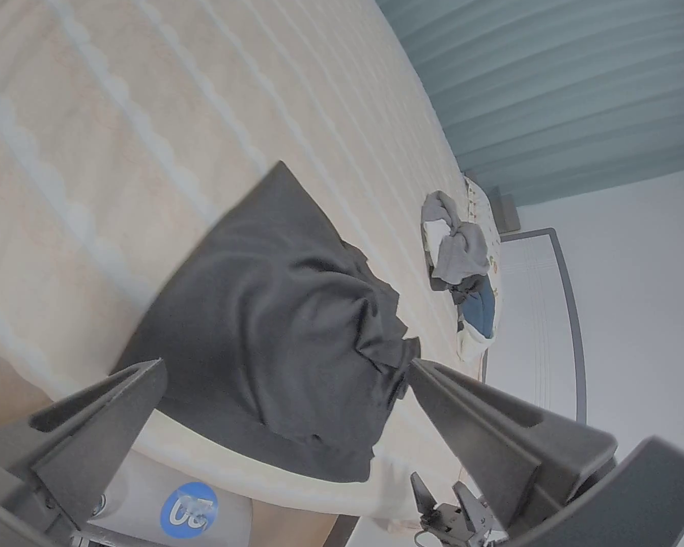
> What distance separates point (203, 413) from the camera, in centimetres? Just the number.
15.0
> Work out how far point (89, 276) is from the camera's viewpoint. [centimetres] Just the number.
10.2
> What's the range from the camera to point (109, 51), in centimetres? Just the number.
9.8
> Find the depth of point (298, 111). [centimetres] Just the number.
26.6
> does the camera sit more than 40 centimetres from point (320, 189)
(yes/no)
No
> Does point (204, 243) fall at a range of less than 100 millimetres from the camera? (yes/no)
No
